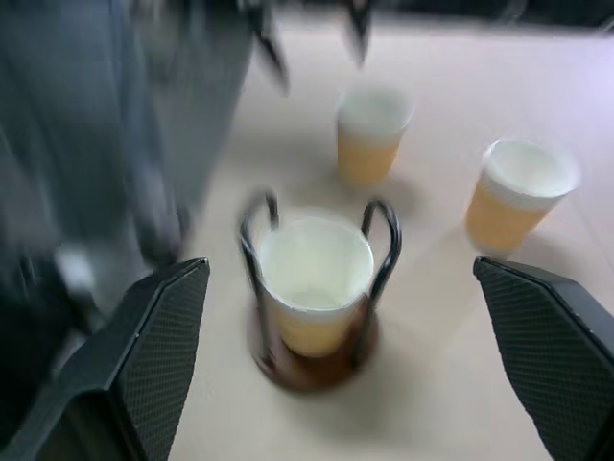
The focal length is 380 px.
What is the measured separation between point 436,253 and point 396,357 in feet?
0.370

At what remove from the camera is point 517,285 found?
85 millimetres

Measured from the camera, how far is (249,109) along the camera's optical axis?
487mm

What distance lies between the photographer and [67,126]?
62.9 cm

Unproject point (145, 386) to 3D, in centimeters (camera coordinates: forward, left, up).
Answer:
(6.4, 2.7, -2.6)

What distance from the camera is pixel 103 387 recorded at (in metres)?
0.055

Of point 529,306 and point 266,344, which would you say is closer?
point 529,306

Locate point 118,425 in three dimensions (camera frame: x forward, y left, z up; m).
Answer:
(0.058, 0.029, -0.030)

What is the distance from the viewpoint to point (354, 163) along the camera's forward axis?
388 mm

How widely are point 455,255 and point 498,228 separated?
44mm

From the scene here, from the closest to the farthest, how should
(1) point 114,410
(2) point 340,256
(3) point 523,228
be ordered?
(1) point 114,410, (2) point 340,256, (3) point 523,228

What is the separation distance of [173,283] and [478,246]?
1.112ft

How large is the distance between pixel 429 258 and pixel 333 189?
0.120 meters

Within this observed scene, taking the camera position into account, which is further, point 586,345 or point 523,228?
point 523,228

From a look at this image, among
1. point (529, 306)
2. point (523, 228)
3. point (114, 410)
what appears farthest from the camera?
point (523, 228)

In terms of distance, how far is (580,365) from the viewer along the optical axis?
0.064 meters

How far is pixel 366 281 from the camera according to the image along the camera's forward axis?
0.219 m

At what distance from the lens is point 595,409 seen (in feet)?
0.202

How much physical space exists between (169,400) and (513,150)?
35.6 cm

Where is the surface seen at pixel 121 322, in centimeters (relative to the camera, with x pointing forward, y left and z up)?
(6.8, 3.3, -1.6)

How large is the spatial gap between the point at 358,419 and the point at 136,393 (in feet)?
0.769

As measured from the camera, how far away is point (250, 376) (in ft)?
0.918
